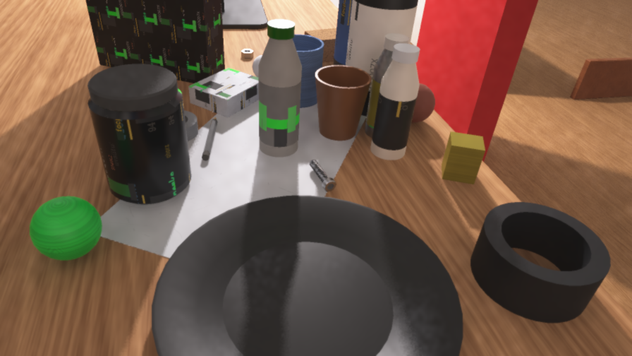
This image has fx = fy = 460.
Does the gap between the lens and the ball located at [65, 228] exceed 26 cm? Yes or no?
Yes.
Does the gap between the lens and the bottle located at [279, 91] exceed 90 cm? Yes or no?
No.
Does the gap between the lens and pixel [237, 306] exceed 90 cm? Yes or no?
No.
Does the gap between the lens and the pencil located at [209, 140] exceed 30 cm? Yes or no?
Yes.
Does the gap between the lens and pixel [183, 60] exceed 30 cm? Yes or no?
Yes.
